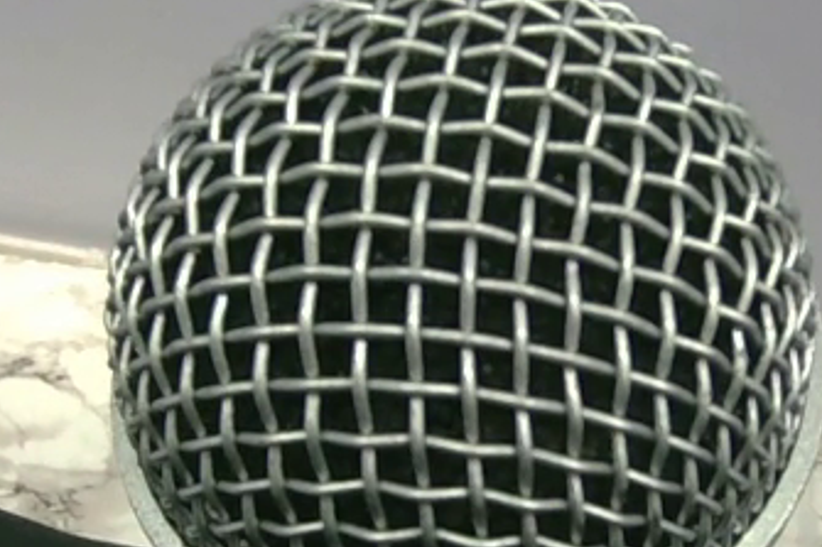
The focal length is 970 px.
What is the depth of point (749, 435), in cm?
7.4
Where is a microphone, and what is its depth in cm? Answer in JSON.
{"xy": [472, 359], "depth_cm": 6.5}
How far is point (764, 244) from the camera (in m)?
0.075
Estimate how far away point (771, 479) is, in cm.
7.7
